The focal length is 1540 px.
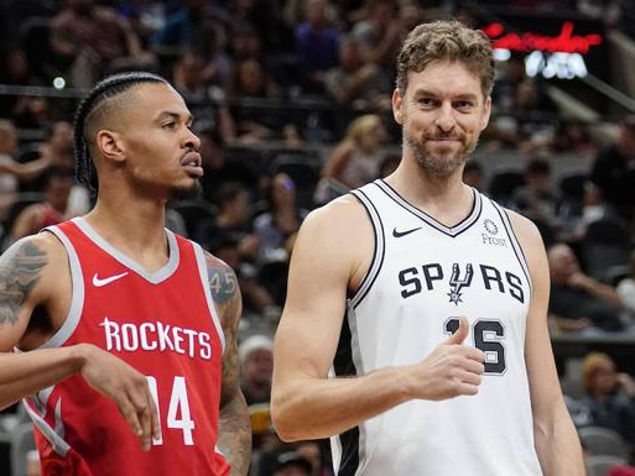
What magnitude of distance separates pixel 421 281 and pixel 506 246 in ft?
1.29

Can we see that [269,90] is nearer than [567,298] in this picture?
No

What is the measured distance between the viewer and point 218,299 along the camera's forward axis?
496cm

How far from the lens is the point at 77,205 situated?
12788mm

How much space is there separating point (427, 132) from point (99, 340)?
46.6 inches

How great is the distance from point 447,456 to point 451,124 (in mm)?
1006

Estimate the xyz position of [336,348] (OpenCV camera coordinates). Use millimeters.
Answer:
(56, 335, 4685)

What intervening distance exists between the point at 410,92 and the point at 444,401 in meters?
0.98

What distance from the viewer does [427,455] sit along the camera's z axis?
4596mm

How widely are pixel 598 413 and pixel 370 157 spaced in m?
3.88

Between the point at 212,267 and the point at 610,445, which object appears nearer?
the point at 212,267

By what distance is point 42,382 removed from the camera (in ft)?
13.6

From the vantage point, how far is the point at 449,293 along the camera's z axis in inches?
185

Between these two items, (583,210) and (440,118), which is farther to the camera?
(583,210)

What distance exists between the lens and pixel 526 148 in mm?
17982

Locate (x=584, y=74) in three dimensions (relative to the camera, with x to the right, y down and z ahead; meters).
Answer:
(3.60, -2.20, 20.80)

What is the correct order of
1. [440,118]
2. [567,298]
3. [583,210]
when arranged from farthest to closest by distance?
[583,210], [567,298], [440,118]

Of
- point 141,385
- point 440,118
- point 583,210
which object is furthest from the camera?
point 583,210

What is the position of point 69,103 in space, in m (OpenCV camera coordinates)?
(-2.53, -1.38, 15.69)

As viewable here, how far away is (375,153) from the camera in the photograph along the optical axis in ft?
49.9

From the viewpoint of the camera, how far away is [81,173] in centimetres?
507

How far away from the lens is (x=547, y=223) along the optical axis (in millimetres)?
15127

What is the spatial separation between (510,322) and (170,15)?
1439 cm
